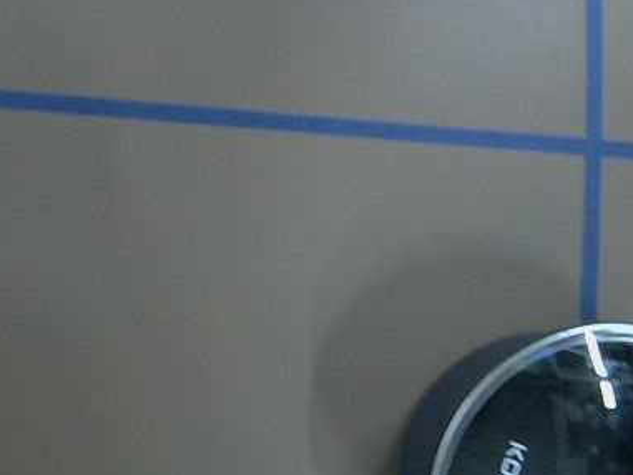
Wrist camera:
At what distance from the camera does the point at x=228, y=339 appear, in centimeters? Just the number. 41.0
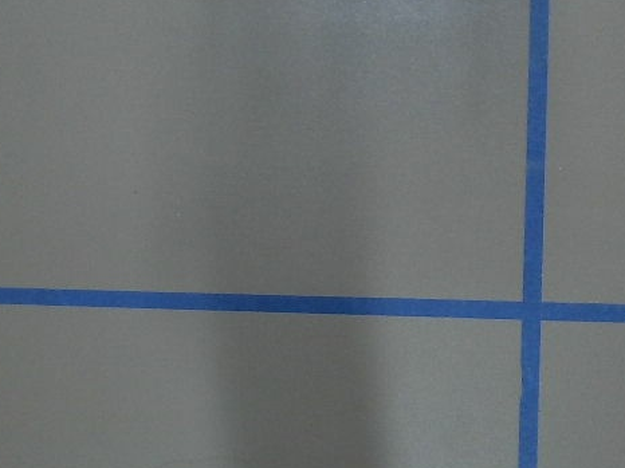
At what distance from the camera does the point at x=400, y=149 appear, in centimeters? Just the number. 34.3
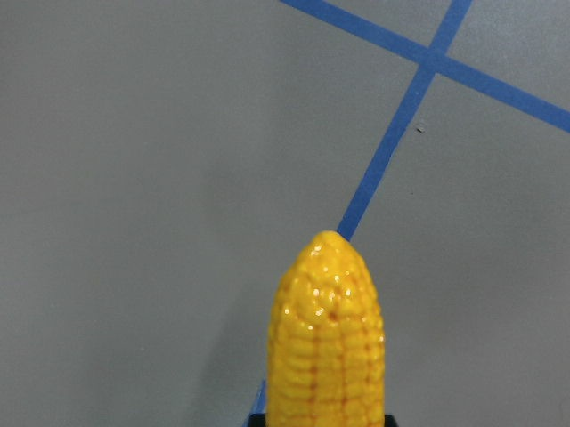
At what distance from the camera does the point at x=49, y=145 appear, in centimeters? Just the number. 25.7
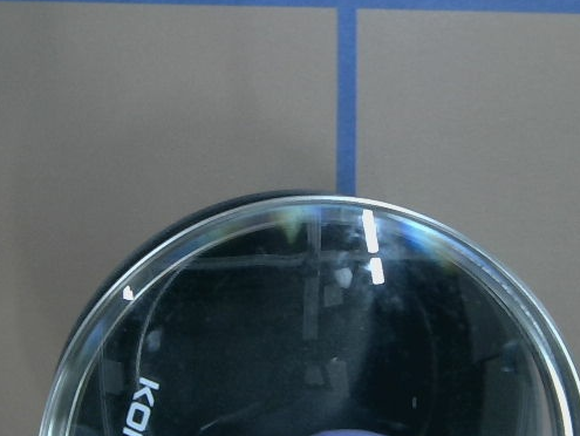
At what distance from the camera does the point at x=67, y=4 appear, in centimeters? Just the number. 27.0
